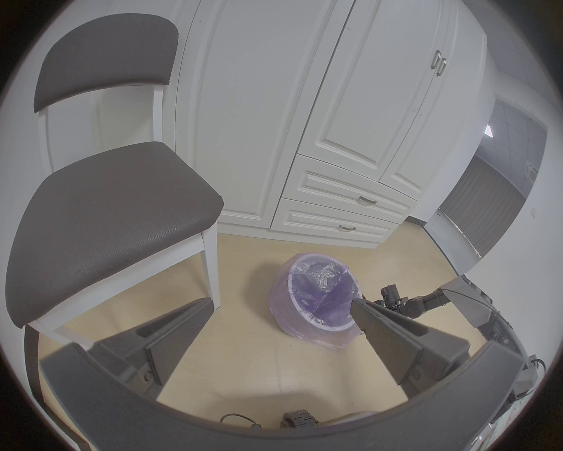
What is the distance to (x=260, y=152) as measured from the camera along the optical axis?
465 mm

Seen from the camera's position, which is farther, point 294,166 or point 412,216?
point 412,216

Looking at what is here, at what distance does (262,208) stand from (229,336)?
19.32 inches

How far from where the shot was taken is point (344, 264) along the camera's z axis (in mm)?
461

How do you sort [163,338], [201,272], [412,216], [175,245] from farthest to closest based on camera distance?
1. [412,216]
2. [201,272]
3. [175,245]
4. [163,338]

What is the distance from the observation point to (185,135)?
38.4 cm

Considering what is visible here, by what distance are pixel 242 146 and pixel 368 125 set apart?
1.433ft

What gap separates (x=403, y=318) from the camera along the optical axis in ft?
0.166

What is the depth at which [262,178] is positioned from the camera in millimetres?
531

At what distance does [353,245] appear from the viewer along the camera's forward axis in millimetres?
906

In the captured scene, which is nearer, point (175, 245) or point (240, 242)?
point (175, 245)

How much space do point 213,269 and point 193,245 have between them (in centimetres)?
10.3

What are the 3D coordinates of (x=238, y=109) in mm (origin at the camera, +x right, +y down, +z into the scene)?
(-124, -336, 362)

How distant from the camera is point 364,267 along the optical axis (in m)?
0.825

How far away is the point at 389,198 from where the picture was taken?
2.149 ft

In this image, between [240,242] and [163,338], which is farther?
[240,242]

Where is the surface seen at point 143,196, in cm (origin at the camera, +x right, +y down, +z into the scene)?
(-18.9, -4.1, 16.1)

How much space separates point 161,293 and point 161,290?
1.2 cm

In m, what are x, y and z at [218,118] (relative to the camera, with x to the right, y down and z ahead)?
(-0.187, -0.317, 0.370)

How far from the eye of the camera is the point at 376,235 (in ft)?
2.821

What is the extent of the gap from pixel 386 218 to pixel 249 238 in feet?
2.509

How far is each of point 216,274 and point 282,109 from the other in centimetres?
47.8

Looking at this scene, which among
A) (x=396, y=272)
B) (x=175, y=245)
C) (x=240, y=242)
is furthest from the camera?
(x=396, y=272)
